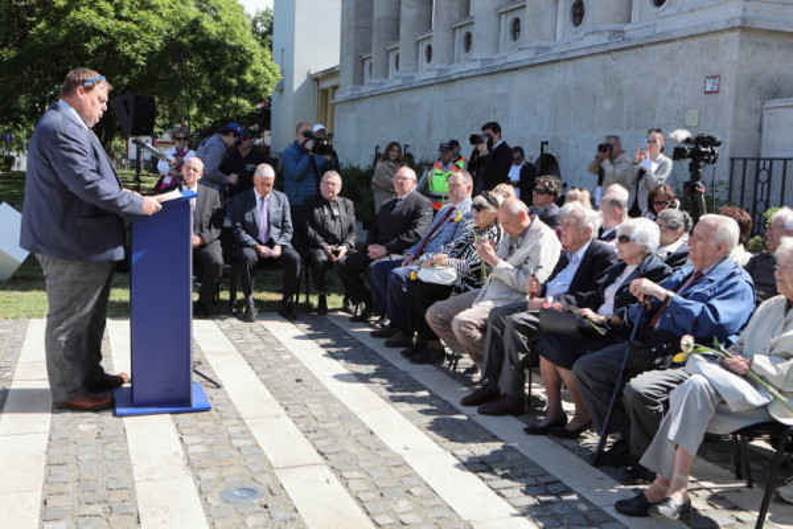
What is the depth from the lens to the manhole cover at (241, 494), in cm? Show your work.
Edge pixels: (219, 495), (264, 494)
True size across the view ≈ 24.3 cm
Apparent size = √((264 - 219)² + (495 - 494)²) = 45 px
Focal length ≈ 830 px
Depth = focal length × true size / apparent size = 830 × 24.3 / 45 = 448.2 cm
